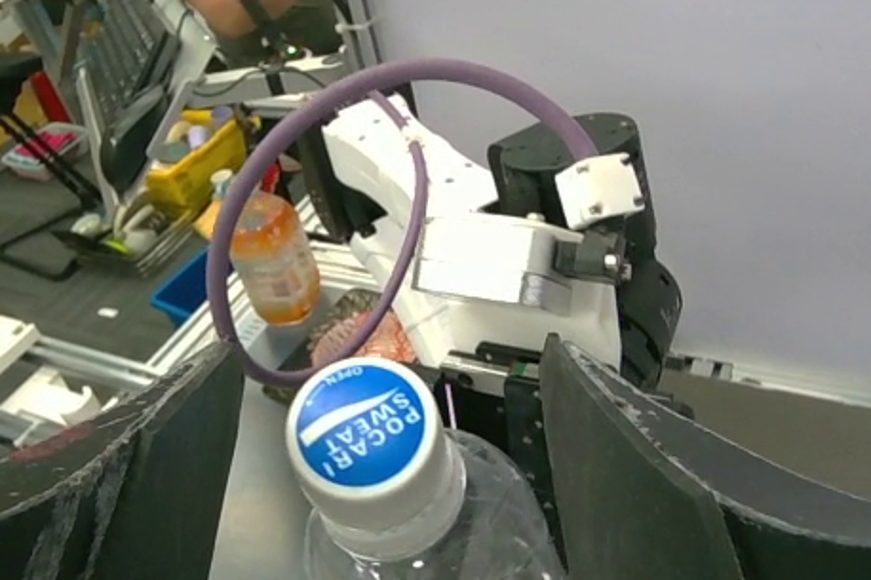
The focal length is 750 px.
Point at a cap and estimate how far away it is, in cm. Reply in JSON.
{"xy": [379, 466], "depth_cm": 13.1}
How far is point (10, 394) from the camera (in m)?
0.986
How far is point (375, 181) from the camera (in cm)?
50.2
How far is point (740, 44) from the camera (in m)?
0.627
